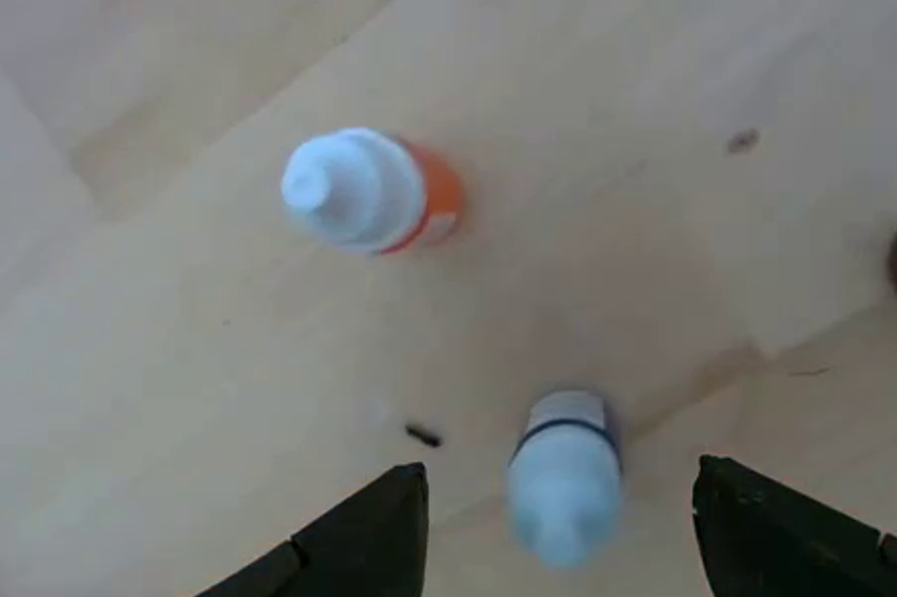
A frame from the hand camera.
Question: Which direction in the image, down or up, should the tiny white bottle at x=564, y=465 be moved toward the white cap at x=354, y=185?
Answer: up

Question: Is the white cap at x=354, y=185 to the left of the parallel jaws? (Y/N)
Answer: Y

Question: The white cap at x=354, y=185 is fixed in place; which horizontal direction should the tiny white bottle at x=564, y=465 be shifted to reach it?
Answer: left

